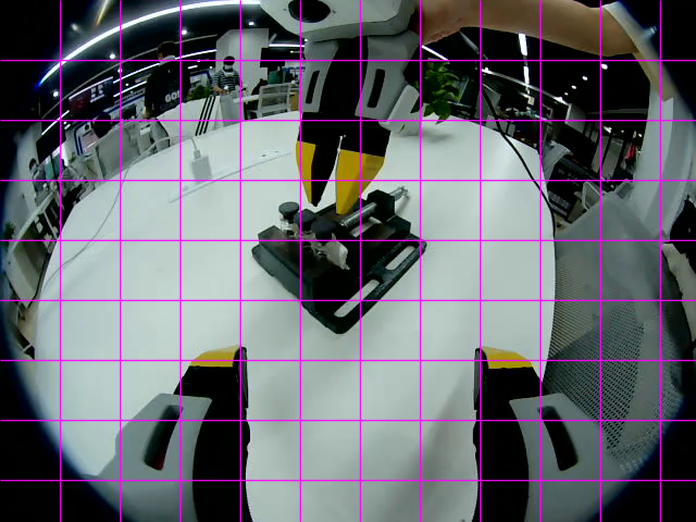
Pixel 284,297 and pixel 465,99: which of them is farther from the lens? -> Looks like pixel 465,99.
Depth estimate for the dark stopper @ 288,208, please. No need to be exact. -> Its depth is about 19 cm.
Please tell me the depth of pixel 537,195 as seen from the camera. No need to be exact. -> Maybe 47 cm.
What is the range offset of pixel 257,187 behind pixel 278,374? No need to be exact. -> 21 cm behind.
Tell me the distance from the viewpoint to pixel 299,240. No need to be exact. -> Its depth is about 19 cm.
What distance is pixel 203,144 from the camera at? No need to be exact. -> Approximately 60 cm.
